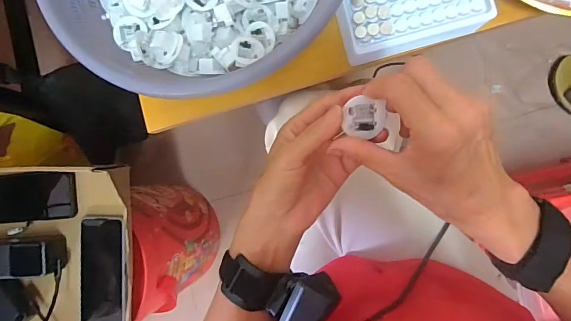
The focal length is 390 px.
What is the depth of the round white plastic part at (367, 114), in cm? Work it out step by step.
Edges: (342, 117), (387, 117)
Physical size ≈ 3.3 cm
Apparent size = 387 − 342 = 45 px
Distance = focal length × physical size / apparent size = 390 × 3.3 / 45 = 28.6 cm
